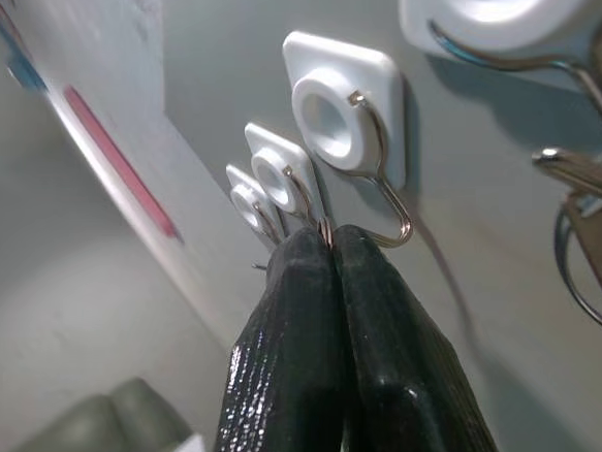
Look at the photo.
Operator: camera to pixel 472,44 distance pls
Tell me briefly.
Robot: Approximately 6.9cm.
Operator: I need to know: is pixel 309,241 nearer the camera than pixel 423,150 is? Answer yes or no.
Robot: Yes
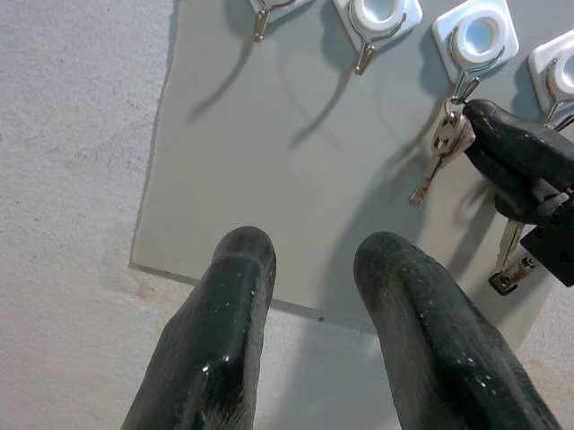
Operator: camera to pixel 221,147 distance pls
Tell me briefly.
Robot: Approximately 23.2cm.
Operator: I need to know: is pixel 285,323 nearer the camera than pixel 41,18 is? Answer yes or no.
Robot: No
